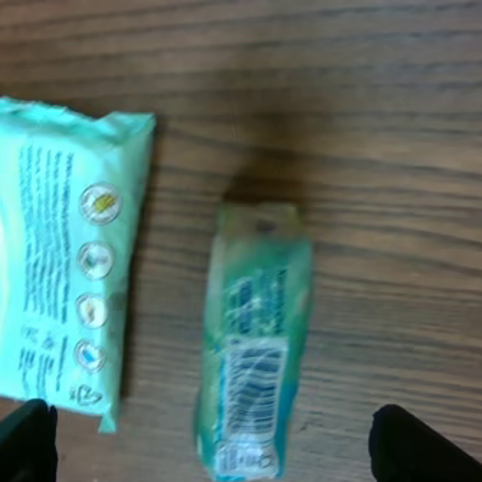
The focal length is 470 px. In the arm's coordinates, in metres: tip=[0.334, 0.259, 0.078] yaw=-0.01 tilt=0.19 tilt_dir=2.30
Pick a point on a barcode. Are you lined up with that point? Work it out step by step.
Barcode: pixel (253, 360)
Where the gripper would land: (241, 353)
Offset right in the picture ≈ 0.004 m
Offset up in the picture ≈ -0.002 m
Picture right, in the arm's axes = (cos(yaw), sin(yaw)) = (cos(-0.01), sin(-0.01)) = (1.000, -0.010)
Picture up, in the arm's axes = (-sin(yaw), cos(yaw)) = (0.010, 1.000)
Move = offset right * picture right + offset up * picture up = 0.004 * (1.000, -0.010) + (-0.002) * (0.010, 1.000) = (0.004, -0.002) m
New position = tip + move = (0.334, 0.259) + (0.004, -0.002) = (0.338, 0.257) m
Distance to move = sqrt(0.004^2 + (-0.002)^2) = 0.004 m
Lined up (within 0.02 m)? 0.004 < 0.02, so yes
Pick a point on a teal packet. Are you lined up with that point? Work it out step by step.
Teal packet: pixel (36, 167)
Where the gripper would land: (241, 353)
Offset right in the picture ≈ -0.066 m
Offset up in the picture ≈ 0.045 m
Picture right, in the arm's axes = (cos(yaw), sin(yaw)) = (cos(-0.01), sin(-0.01)) = (1.000, -0.010)
Picture up, in the arm's axes = (-sin(yaw), cos(yaw)) = (0.010, 1.000)
Move = offset right * picture right + offset up * picture up = -0.066 * (1.000, -0.010) + 0.045 * (0.010, 1.000) = (-0.066, 0.046) m
New position = tip + move = (0.334, 0.259) + (-0.066, 0.046) = (0.268, 0.305) m
Distance to move = sqrt((-0.066)^2 + 0.046^2) = 0.080 m
Lined up (within 0.02 m)? 0.080 >= 0.02, so no
